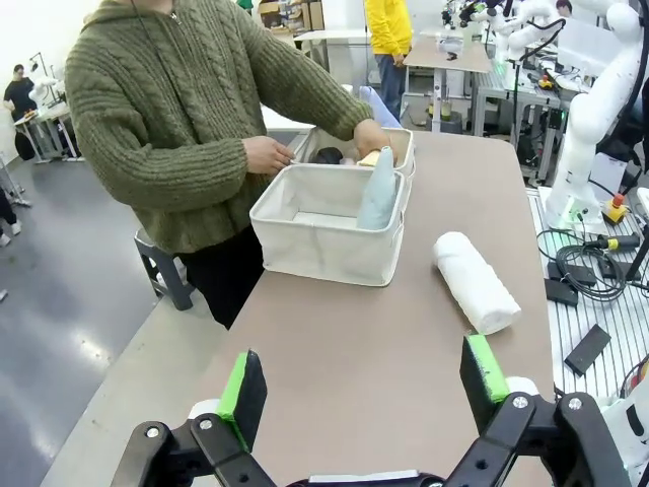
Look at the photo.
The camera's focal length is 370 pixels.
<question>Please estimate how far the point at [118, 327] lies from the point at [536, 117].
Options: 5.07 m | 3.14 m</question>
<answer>3.14 m</answer>
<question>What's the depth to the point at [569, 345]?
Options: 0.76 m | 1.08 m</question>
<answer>0.76 m</answer>
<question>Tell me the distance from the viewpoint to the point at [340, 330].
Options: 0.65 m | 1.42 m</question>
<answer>0.65 m</answer>
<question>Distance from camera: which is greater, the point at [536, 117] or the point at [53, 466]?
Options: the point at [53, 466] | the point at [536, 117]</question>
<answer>the point at [536, 117]</answer>
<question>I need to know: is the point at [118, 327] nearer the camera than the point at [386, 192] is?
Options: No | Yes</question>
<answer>No</answer>
